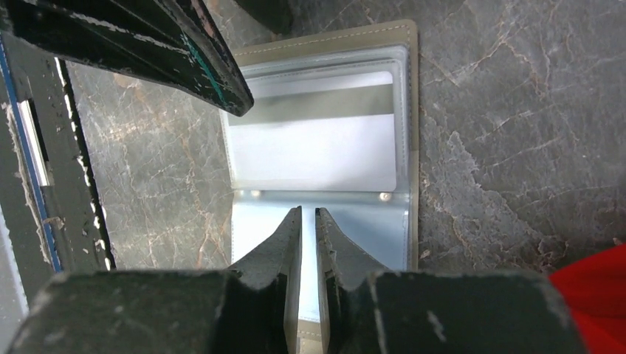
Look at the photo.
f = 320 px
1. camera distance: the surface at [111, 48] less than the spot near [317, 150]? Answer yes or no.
yes
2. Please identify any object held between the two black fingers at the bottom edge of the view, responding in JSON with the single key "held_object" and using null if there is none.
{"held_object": null}
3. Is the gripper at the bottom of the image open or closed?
Slightly open
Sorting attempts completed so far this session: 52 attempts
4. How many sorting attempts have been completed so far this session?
A total of 52 sorting attempts have been completed so far this session.
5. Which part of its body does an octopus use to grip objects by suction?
The suckers on its arms
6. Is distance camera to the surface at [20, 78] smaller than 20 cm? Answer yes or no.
no
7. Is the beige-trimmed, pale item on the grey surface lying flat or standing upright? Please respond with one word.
Flat
